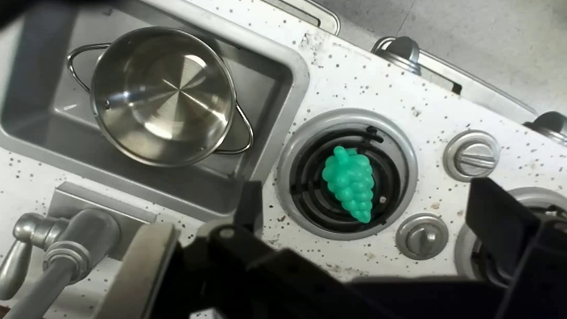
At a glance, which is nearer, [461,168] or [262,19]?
[262,19]

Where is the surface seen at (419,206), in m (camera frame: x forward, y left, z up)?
(0.370, -0.134, -0.046)

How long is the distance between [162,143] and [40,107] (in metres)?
0.126

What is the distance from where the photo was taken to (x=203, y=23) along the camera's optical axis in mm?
315

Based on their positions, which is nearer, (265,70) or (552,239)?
(552,239)

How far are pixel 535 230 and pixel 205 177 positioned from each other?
1.095ft

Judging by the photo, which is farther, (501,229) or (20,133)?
(20,133)

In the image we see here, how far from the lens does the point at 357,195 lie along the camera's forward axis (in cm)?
31.2

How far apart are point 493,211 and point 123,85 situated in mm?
333

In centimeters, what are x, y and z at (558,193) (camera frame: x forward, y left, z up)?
(36.9, -27.5, -3.4)

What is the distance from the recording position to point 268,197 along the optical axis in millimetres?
368

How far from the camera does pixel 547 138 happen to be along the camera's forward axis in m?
0.353

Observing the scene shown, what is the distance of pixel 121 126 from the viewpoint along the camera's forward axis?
368 mm

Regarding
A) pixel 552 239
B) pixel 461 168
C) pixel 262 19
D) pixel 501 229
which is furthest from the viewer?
pixel 461 168

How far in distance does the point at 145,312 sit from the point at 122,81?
1.059 feet

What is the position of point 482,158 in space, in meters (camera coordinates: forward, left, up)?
(0.350, -0.187, 0.001)

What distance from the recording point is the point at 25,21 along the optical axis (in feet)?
1.060

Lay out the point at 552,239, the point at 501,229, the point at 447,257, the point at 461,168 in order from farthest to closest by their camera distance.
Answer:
the point at 447,257, the point at 461,168, the point at 501,229, the point at 552,239

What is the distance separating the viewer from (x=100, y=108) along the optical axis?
0.354 meters

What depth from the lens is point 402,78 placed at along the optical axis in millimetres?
334

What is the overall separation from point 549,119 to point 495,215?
0.346 m

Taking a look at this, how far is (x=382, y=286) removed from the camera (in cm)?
9.1

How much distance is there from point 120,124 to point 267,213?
6.43 inches
